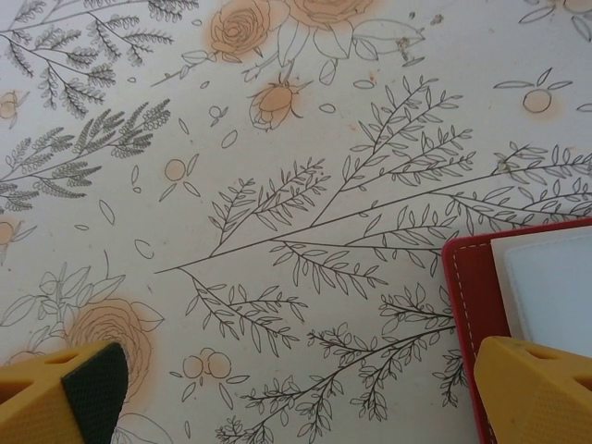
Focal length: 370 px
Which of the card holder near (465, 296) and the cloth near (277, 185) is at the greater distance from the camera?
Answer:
the cloth
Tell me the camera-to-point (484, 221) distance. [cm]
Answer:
11.8 centimeters
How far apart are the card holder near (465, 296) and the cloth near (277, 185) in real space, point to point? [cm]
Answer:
7.3 centimeters
